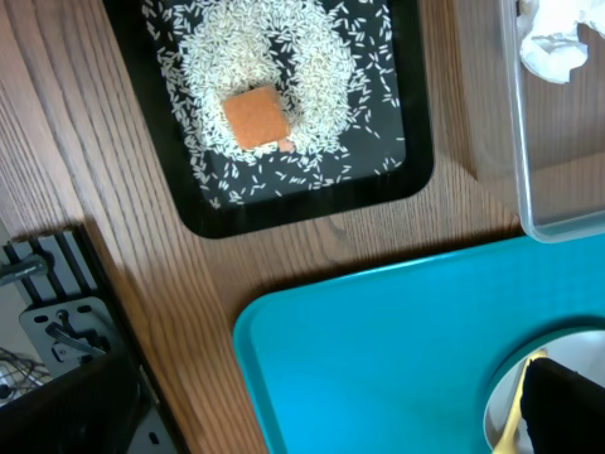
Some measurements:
(1) Need the closer of the orange cube and the teal tray at (374, 347) to the camera.
Solution: The orange cube.
(2) Which object, the white bowl or the black tray at (230, 221), has more distance to the camera?
Solution: The white bowl.
(3) If you measured straight from the white bowl at (604, 355) to the teal tray at (374, 347) with a ruler, what would you get?
Solution: About 9 inches.
